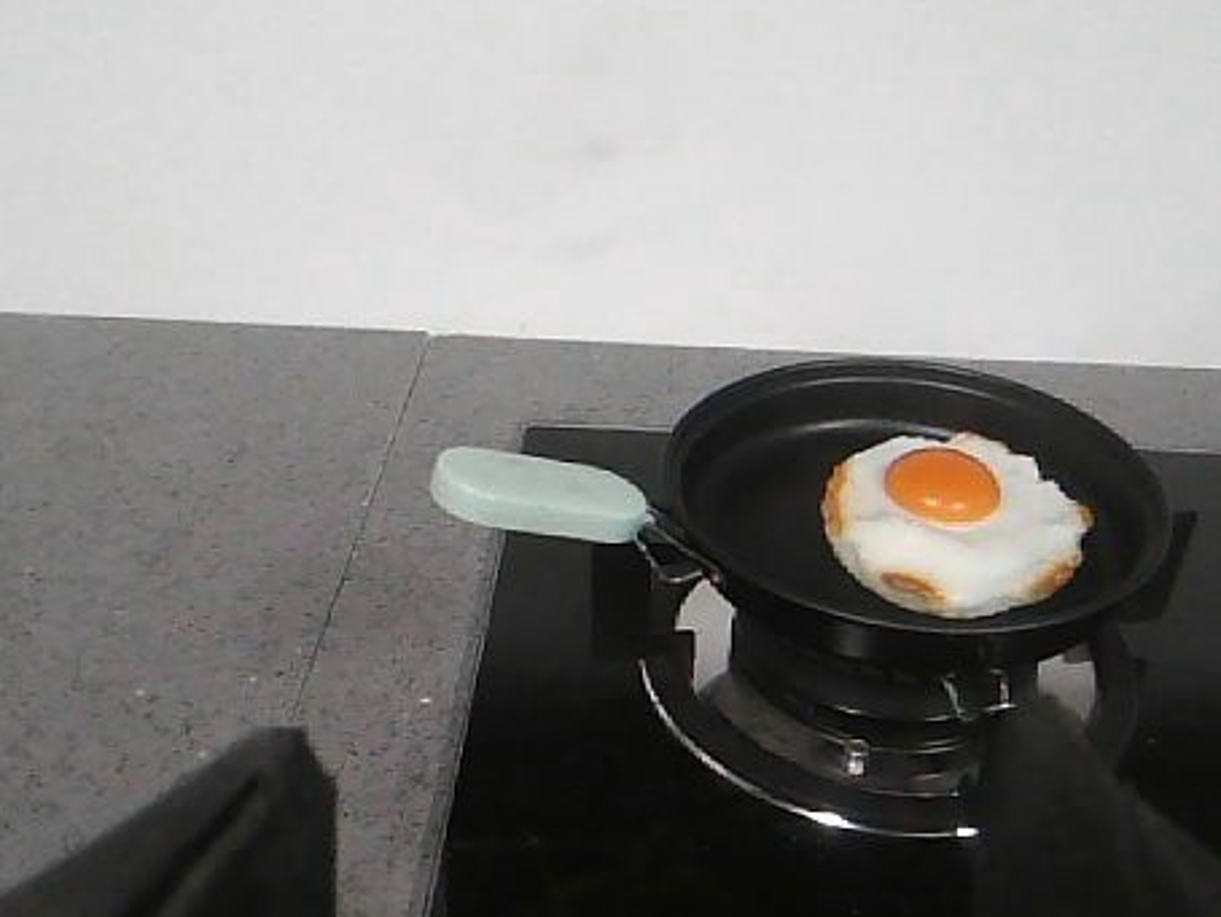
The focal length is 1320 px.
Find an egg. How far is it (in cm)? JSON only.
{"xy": [948, 525], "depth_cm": 43.8}
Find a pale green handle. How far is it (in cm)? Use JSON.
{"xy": [501, 490], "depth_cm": 36.9}
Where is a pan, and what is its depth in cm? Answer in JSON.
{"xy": [751, 455], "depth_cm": 47.9}
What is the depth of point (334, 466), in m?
0.59
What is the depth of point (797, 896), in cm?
39.6
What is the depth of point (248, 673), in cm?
47.2
